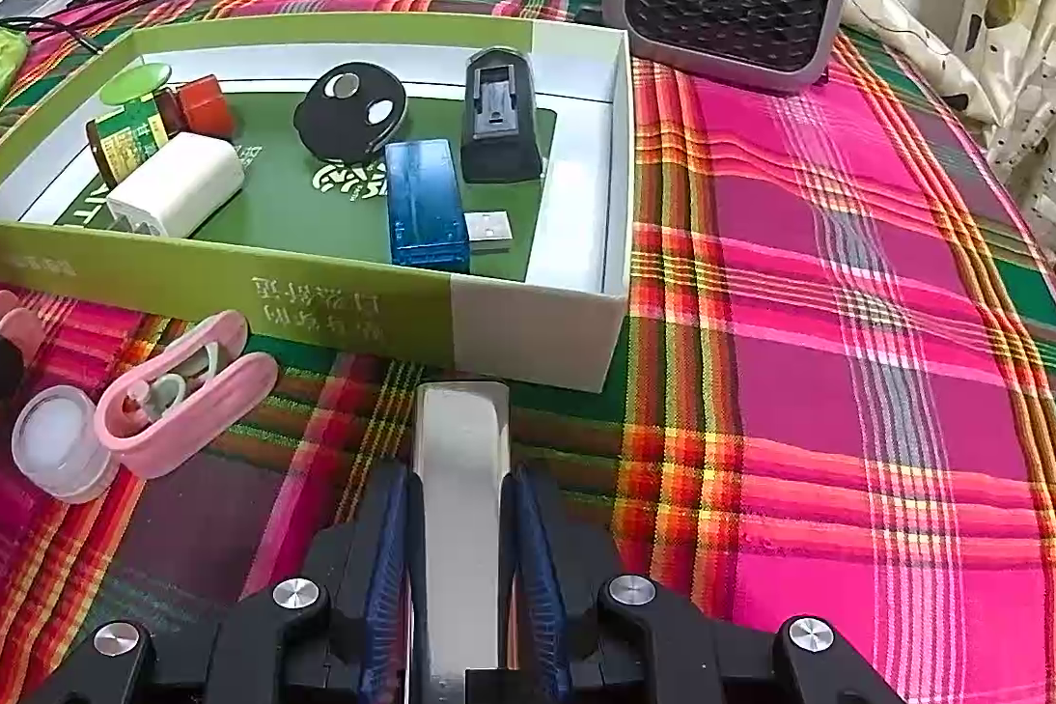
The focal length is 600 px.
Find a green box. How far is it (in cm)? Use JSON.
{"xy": [552, 328], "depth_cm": 12.9}
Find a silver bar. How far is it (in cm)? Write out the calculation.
Position in the image: (460, 459)
Opposite edges: (420, 547), (500, 550)
Apparent span = √((500 − 420)² + (550 − 547)²) = 80 px
True span ≈ 1.6 cm
Distance = focal length × true span ÷ apparent span = 600 × 1.6 ÷ 80 = 12.0 cm
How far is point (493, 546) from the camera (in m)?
0.110
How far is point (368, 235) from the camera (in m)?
0.183
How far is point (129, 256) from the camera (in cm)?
14.4
